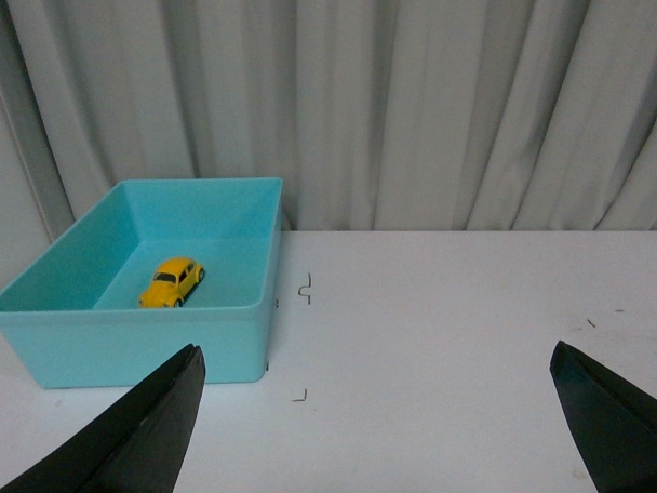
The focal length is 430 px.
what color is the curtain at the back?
The curtain is light grey.
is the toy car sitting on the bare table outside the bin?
No, it's inside the bin.
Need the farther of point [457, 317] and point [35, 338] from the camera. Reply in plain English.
Of point [457, 317] and point [35, 338], the one with the larger depth is point [457, 317].
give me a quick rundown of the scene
A turquoise bin with a small yellow toy car in it sits on the left of a white table that has a few dark marks on it. A pale grey curtain hangs behind the table. Two dark gripper fingers poke in from the lower left and lower right.
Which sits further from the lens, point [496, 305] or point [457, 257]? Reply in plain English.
From the camera's viewpoint, the farther of point [457, 257] and point [496, 305] is point [457, 257].
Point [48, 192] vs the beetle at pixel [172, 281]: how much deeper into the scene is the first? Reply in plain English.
In this image, point [48, 192] is behind the beetle at pixel [172, 281] by roughly 9.4 centimeters.
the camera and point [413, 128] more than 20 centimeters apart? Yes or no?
Yes.
